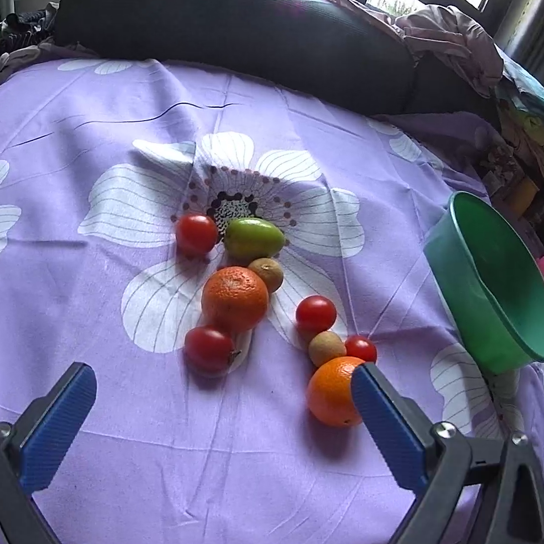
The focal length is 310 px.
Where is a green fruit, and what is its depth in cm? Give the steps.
Position in the image: (254, 238)
Opposite edges: (223, 239), (284, 239)
Span in the image = 284 − 223 = 61 px
Real span ≈ 4.6 cm
Distance from the camera = focal length × real span / span in the image = 310 × 4.6 / 61 = 23.4 cm
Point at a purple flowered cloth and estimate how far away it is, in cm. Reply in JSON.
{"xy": [27, 302], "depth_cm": 15.9}
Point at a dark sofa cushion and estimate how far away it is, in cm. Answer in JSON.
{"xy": [236, 23], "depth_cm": 40.9}
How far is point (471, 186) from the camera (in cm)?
40.5
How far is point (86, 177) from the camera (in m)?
0.224
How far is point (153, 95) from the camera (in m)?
0.344
